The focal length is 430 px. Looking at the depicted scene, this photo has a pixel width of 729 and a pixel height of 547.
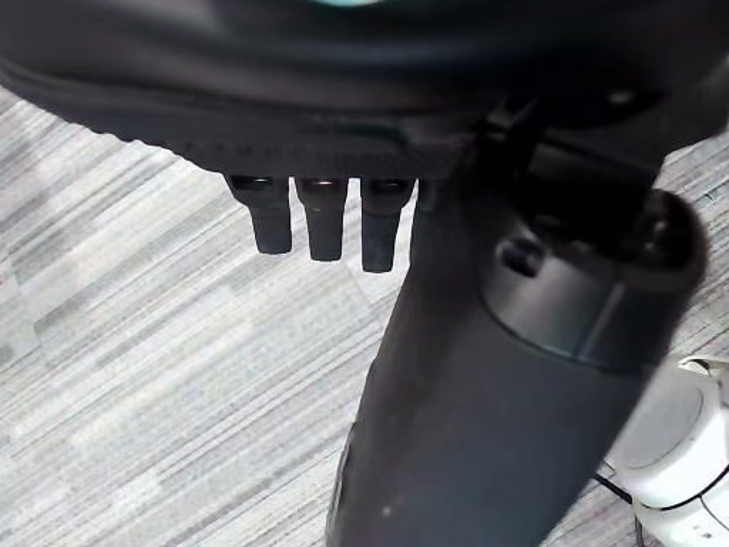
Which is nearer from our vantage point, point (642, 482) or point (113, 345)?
point (642, 482)

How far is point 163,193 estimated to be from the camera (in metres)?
0.761

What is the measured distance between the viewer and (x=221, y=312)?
68.5 centimetres

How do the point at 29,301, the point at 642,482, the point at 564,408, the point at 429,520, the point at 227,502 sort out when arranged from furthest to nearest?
1. the point at 29,301
2. the point at 227,502
3. the point at 642,482
4. the point at 429,520
5. the point at 564,408

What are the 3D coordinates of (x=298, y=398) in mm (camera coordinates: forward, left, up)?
(625, 95, -180)

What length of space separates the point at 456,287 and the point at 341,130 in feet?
0.094

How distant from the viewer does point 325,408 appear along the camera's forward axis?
0.613m

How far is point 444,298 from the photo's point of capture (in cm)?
6.7

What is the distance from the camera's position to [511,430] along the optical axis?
0.199 ft

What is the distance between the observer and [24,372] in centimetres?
74.2

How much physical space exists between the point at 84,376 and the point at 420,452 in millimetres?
802

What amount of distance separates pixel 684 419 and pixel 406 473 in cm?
24.0

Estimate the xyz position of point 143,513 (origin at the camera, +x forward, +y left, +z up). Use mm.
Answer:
(648, 325, -354)

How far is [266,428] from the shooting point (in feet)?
2.060

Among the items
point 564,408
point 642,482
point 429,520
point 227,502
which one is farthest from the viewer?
point 227,502

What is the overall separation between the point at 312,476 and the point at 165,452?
0.233 metres

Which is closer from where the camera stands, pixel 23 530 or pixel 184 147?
pixel 184 147

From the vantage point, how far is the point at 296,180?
0.388ft

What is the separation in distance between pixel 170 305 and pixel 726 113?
29.49 inches

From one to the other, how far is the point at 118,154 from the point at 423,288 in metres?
0.880

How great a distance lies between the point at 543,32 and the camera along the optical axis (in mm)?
43

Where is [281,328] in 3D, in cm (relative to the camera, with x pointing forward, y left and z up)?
(65.4, 12.5, -8.3)
